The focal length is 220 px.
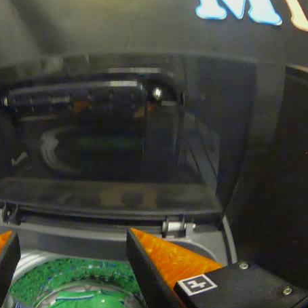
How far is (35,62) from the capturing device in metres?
0.17

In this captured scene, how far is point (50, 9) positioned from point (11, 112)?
1.819 feet

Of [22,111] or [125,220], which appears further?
[125,220]

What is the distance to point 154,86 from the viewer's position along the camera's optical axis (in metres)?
0.19

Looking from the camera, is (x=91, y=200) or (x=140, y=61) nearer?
(x=140, y=61)

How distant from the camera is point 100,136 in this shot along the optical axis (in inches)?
8.44

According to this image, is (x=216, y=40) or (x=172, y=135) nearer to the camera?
(x=172, y=135)

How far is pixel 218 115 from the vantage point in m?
0.22

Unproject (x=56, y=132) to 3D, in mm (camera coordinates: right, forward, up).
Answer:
(-97, 206, 25)

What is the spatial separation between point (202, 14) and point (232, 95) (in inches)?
24.46

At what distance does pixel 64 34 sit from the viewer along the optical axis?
0.53 meters

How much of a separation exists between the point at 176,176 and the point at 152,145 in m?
0.05

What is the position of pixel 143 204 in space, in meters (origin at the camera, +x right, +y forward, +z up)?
(-0.010, 0.264, -0.069)

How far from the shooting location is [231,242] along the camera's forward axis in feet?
0.84

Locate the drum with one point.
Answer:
(43, 277)

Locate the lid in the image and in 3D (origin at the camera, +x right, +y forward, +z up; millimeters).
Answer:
(110,133), at (-43, 214, 22)

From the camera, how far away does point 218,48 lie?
66.4 centimetres

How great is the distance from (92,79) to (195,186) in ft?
0.57

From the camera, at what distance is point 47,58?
166 mm
